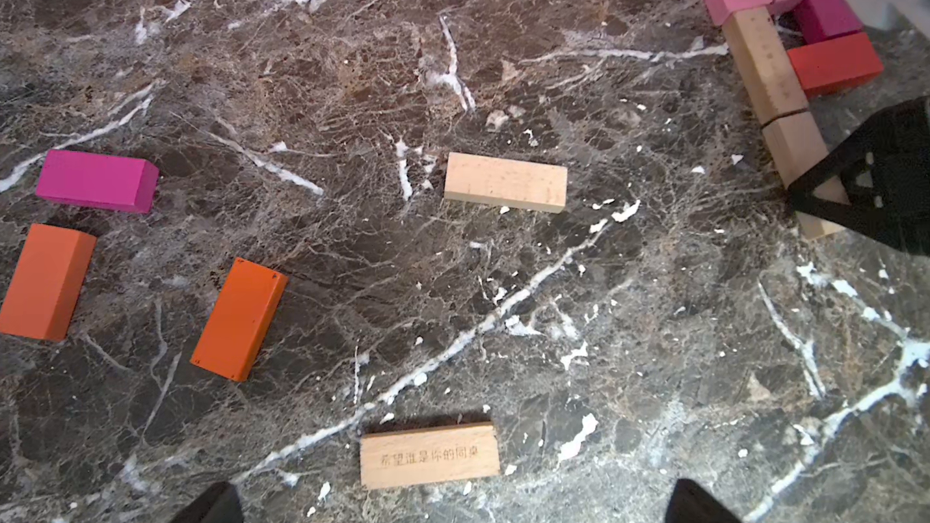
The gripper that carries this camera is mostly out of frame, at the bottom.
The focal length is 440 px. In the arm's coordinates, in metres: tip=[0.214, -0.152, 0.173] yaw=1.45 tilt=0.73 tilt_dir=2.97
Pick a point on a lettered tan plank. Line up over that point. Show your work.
Lettered tan plank: pixel (428, 455)
Where the gripper would land: (436, 429)
Gap right in the picture ≈ -0.005 m
Gap up in the picture ≈ -0.013 m
Picture right, in the arm's axes = (cos(yaw), sin(yaw)) = (cos(1.45), sin(1.45)) = (0.121, 0.993)
Picture up, in the arm's axes = (-sin(yaw), cos(yaw)) = (-0.993, 0.121)
Move = gap right × picture right + gap up × picture up = -0.005 × (0.121, 0.993) + (-0.013) × (-0.993, 0.121) = (0.012, -0.007) m
Goal = tip + move = (0.214, -0.152) + (0.012, -0.007) = (0.226, -0.159) m
Length of the move = √(0.012² + (-0.007)²) = 0.014 m
Lined up before the move (within 0.02 m)? 0.014 < 0.02, so yes
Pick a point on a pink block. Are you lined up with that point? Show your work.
Pink block: pixel (80, 179)
Where the gripper would land: (436, 429)
Gap right in the picture ≈ -0.215 m
Gap up in the picture ≈ 0.134 m
Picture right, in the arm's axes = (cos(yaw), sin(yaw)) = (cos(1.45), sin(1.45)) = (0.121, 0.993)
Picture up, in the arm's axes = (-sin(yaw), cos(yaw)) = (-0.993, 0.121)
Move = gap right × picture right + gap up × picture up = -0.215 × (0.121, 0.993) + 0.134 × (-0.993, 0.121) = (-0.159, -0.197) m
Goal = tip + move = (0.214, -0.152) + (-0.159, -0.197) = (0.055, -0.349) m
Length of the move = √((-0.159)² + (-0.197)²) = 0.253 m
Lined up (within 0.02 m)? 0.253 ≥ 0.02, so no
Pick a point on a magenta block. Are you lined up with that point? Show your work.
Magenta block: pixel (826, 19)
Where the gripper would land: (436, 429)
Gap right in the picture ≈ 0.270 m
Gap up in the picture ≈ 0.250 m
Picture right, in the arm's axes = (cos(yaw), sin(yaw)) = (cos(1.45), sin(1.45)) = (0.121, 0.993)
Picture up, in the arm's axes = (-sin(yaw), cos(yaw)) = (-0.993, 0.121)
Move = gap right × picture right + gap up × picture up = 0.270 × (0.121, 0.993) + 0.250 × (-0.993, 0.121) = (-0.216, 0.298) m
Goal = tip + move = (0.214, -0.152) + (-0.216, 0.298) = (-0.002, 0.146) m
Length of the move = √((-0.216)² + 0.298²) = 0.368 m
Lined up (within 0.02 m)? 0.368 ≥ 0.02, so no
